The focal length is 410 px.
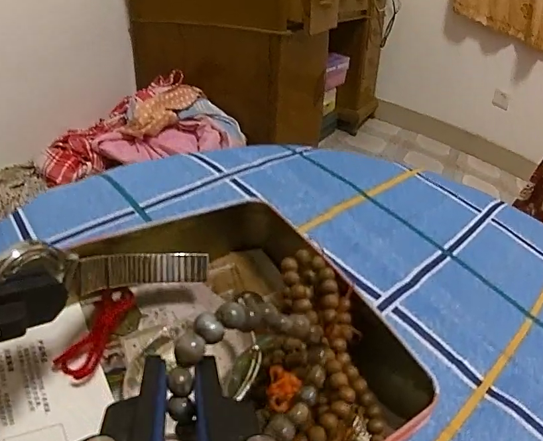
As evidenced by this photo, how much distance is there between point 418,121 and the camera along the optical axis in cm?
208.1

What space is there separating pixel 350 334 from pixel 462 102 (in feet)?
6.931

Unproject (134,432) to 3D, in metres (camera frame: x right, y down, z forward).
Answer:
(-0.029, 0.047, 0.077)

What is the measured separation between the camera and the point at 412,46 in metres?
1.902

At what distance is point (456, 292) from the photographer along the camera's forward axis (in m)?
0.247

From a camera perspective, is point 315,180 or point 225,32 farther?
point 225,32

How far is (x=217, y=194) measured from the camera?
0.301 meters

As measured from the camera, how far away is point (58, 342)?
181 millimetres

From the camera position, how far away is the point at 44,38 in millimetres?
966

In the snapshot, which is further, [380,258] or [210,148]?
[210,148]

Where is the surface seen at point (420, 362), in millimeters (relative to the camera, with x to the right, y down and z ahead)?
(62, 54, 150)

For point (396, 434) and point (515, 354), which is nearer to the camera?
point (396, 434)

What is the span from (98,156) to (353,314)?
3.420ft

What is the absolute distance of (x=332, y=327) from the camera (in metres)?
0.171

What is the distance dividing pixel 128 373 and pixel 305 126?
4.162ft

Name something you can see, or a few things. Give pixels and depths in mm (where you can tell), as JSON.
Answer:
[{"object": "single watch", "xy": [79, 266]}, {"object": "brown beads", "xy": [325, 342], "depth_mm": 165}, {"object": "blue-checked counter", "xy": [518, 309], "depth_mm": 238}]

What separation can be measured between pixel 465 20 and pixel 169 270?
81.94 inches

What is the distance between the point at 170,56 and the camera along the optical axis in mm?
1232
